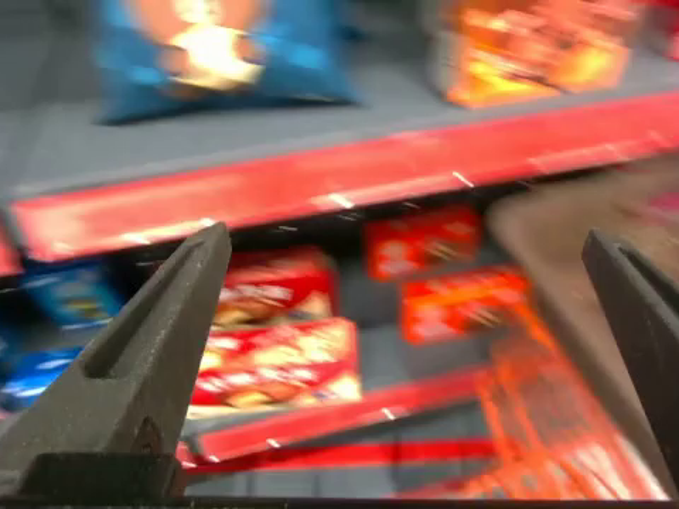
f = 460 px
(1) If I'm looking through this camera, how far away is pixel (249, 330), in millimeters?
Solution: About 588mm from the camera.
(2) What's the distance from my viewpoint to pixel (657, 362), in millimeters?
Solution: Its depth is about 87mm.
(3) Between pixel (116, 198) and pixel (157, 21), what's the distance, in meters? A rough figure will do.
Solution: I get 0.12m.
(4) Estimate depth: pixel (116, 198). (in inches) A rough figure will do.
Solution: I'd say 13in.
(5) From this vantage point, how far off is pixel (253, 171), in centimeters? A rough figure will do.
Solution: Maybe 33cm.
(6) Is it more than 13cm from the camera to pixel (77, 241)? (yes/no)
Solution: Yes
